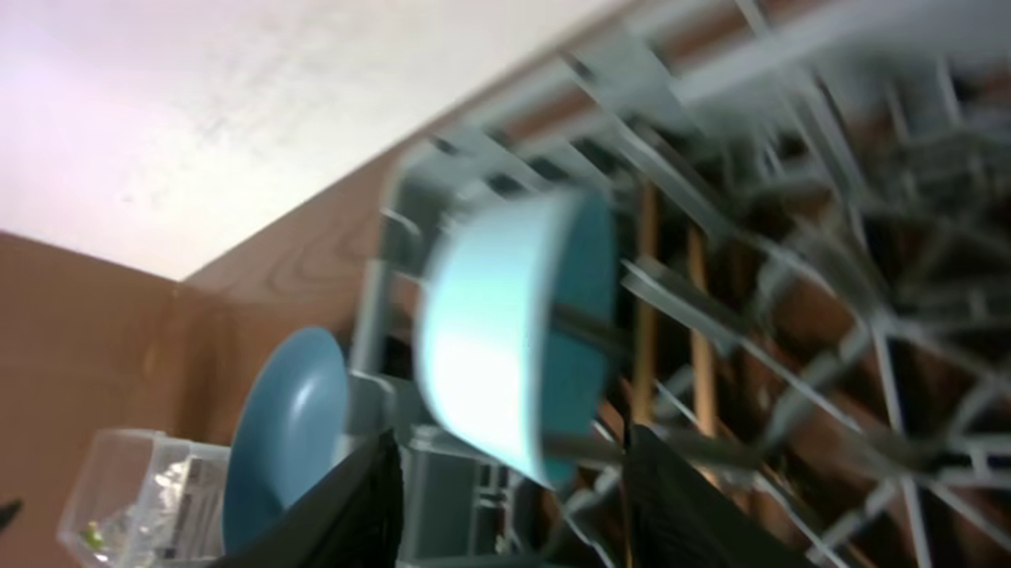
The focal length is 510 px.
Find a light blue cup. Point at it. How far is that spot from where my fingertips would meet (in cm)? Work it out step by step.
Where the fingertips would meet: pixel (499, 469), depth ≈ 9.5 cm
Light blue cup: pixel (511, 377), depth ≈ 16.2 cm
Forward = object depth - fingertip depth = 16.2 - 9.5 = 6.7 cm
Right of the fingertips ≈ 0.3 cm
Down from the fingertips ≈ -0.4 cm
Straight-line distance = sqrt(forward^2 + right^2 + down^2) = sqrt(6.7^2 + 0.3^2 + (-0.4)^2) = 6.7 cm
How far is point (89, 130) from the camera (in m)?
0.580
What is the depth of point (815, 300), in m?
0.206
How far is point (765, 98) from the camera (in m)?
0.219
